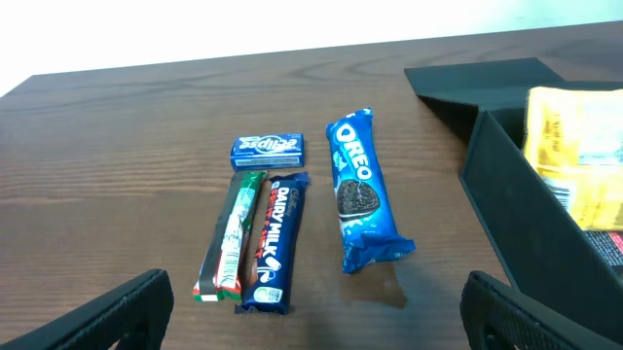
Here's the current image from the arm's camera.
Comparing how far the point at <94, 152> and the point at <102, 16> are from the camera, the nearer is the point at <94, 152>.
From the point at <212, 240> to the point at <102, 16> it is 53.4 cm.
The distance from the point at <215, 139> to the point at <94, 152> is 15.7 cm.
